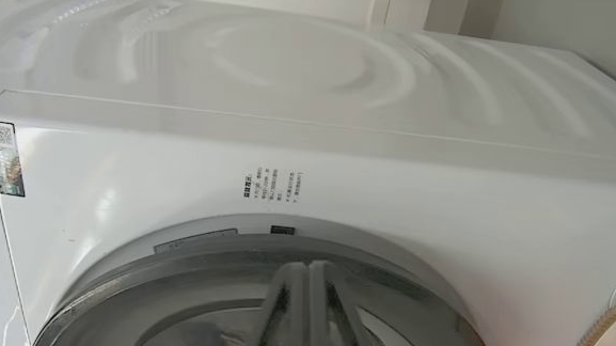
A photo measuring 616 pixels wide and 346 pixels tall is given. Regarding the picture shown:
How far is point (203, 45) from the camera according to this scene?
541 millimetres

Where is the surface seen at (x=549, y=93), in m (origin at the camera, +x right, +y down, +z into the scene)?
(0.254, -0.084, 0.560)

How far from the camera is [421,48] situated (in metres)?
0.63

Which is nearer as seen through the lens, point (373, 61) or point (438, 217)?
point (438, 217)

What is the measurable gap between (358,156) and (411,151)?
4.6 cm

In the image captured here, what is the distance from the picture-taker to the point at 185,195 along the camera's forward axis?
413mm

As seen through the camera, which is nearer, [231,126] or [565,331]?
[231,126]

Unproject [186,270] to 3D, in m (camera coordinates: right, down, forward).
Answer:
(-0.096, 0.077, 0.406)

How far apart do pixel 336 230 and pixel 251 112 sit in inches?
4.71

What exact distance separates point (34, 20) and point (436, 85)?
42.3 centimetres

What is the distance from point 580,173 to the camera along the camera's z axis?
0.43m

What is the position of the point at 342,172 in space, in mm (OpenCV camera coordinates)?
(26, 0, 413)

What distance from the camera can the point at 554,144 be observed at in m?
0.46

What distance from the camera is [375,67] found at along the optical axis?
54.8cm

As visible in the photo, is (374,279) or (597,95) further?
(597,95)

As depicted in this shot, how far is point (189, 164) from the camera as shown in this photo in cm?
40.1

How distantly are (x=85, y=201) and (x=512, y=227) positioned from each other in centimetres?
35.1

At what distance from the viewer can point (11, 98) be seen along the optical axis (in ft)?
1.28

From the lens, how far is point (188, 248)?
0.41 meters

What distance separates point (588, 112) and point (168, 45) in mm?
427

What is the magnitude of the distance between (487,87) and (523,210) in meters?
0.16
